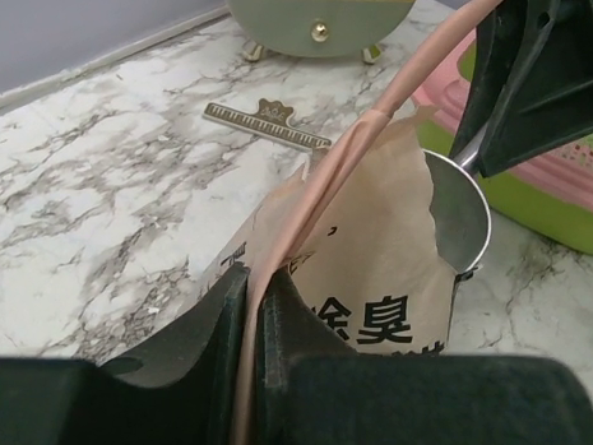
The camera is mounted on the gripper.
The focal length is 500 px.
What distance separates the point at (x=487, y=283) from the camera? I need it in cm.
About 44.2 cm.

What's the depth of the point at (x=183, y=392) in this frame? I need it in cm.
6.4 cm or so.

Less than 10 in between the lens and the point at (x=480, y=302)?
No

